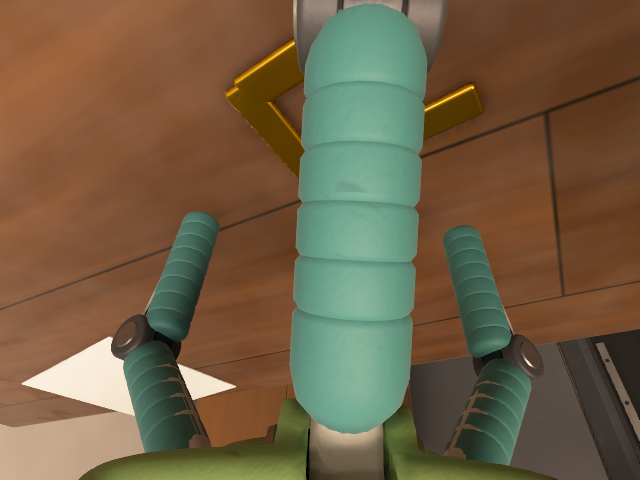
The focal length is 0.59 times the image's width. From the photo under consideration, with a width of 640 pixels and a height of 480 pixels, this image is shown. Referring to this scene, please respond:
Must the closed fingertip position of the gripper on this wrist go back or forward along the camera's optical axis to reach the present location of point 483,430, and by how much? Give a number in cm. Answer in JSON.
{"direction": "back", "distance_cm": 3.6}

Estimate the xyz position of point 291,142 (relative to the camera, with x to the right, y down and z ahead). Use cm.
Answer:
(-1.1, -3.9, 15.3)

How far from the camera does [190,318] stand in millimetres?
124

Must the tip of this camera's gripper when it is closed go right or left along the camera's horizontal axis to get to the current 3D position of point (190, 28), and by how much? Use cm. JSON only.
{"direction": "left", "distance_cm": 4.8}

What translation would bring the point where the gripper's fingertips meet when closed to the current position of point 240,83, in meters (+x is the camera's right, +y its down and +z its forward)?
(-0.033, -0.031, 0.006)

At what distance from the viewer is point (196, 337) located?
0.299m

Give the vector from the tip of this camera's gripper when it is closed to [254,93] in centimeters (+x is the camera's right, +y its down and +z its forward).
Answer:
(-2.9, -2.8, 0.9)

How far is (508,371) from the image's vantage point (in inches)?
4.34

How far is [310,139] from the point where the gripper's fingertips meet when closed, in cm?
8.8

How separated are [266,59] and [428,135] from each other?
6.6cm

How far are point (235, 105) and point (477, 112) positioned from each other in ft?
0.289

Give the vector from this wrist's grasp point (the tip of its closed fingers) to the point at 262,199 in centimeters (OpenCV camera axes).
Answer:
(-3.3, 0.5, 5.5)

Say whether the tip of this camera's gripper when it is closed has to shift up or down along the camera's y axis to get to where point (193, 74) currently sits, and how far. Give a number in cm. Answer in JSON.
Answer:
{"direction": "up", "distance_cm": 3.5}

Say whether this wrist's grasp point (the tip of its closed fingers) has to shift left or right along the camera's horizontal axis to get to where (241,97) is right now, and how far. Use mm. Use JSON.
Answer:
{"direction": "left", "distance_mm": 34}

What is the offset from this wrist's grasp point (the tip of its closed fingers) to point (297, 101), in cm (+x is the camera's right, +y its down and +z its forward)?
(-1.4, -2.8, 1.5)

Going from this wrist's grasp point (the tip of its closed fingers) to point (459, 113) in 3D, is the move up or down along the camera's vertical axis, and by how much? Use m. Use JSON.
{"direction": "up", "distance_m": 0.022}

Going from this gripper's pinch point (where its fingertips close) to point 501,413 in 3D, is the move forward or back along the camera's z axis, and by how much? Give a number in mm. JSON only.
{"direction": "back", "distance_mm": 31}

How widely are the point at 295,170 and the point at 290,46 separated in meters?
0.051

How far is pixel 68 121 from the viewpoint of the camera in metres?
0.154

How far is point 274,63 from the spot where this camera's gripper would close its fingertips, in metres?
0.041
